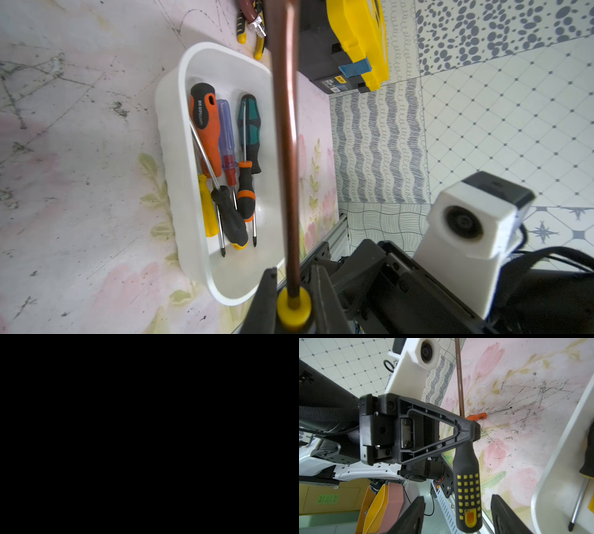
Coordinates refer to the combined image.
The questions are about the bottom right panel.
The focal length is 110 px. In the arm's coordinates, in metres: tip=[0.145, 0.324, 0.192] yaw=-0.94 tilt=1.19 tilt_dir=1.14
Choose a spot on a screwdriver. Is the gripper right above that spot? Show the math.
Screwdriver: at (467, 483)
Going straight down, the gripper lands at: (461, 501)
Error right in the image: about 0.008 m
Error up in the image: about 0.013 m
Image right, in the arm's axes = (cos(yaw), sin(yaw)) = (cos(-0.94), sin(-0.94)) = (0.590, -0.808)
Image up, in the arm's axes = (-sin(yaw), cos(yaw)) = (0.808, 0.590)
Move = error right * image right + error up * image up = 0.008 * (0.590, -0.808) + 0.013 * (0.808, 0.590) = (0.015, 0.001) m
New position = tip + move = (0.145, 0.324) + (0.015, 0.001) = (0.160, 0.325) m
Length of the move = sqrt(0.015^2 + 0.001^2) = 0.015 m
Lined up (within 0.02 m)? 0.015 < 0.02, so yes
